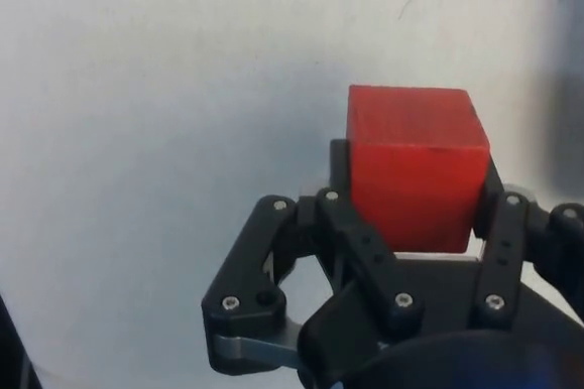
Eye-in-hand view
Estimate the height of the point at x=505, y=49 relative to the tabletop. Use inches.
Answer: Its height is 0.0 inches.
